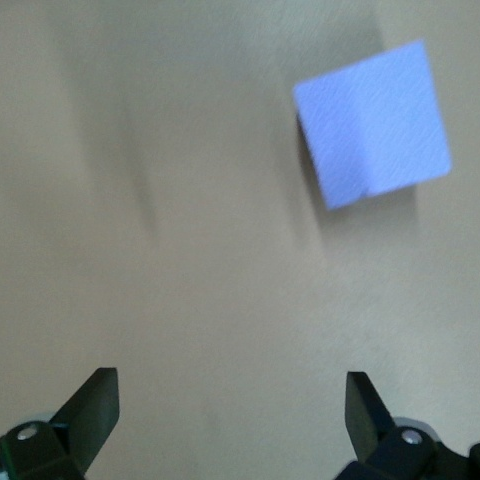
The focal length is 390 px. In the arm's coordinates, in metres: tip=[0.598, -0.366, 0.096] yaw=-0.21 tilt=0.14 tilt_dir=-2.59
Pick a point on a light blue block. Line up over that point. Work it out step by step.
Light blue block: pixel (370, 119)
Spot straight below the gripper: (257, 308)
Offset right in the picture ≈ 0.060 m
Offset up in the picture ≈ 0.114 m
Picture right, in the arm's axes = (cos(yaw), sin(yaw)) = (cos(-0.21), sin(-0.21)) = (0.978, -0.208)
Picture up, in the arm's axes = (-sin(yaw), cos(yaw)) = (0.208, 0.978)
Move = offset right * picture right + offset up * picture up = 0.060 * (0.978, -0.208) + 0.114 * (0.208, 0.978) = (0.082, 0.099) m
Target = tip + move = (0.598, -0.366) + (0.082, 0.099) = (0.680, -0.267) m
Distance to move = sqrt(0.082^2 + 0.099^2) = 0.129 m
Lined up already (within 0.02 m)? 0.129 >= 0.02, so no
